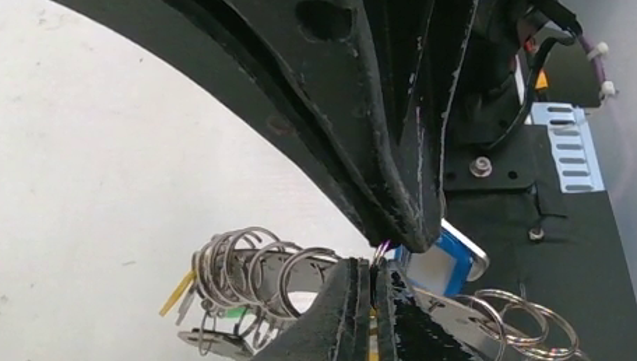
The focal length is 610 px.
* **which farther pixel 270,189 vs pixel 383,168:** pixel 270,189
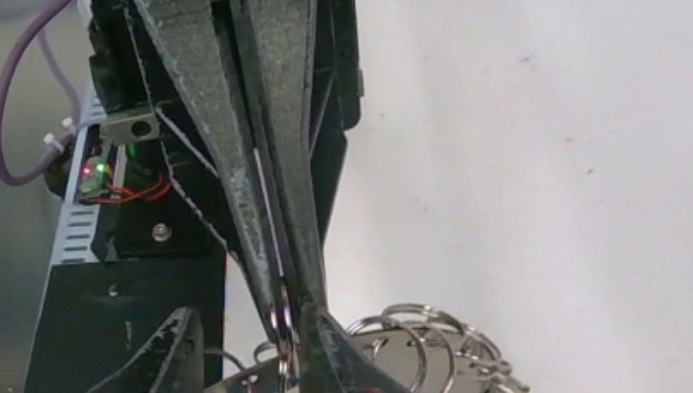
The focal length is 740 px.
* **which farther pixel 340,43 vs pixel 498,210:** pixel 498,210
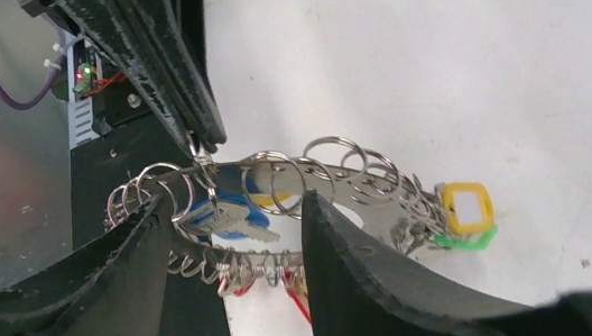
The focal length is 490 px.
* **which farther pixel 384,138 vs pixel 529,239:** pixel 384,138
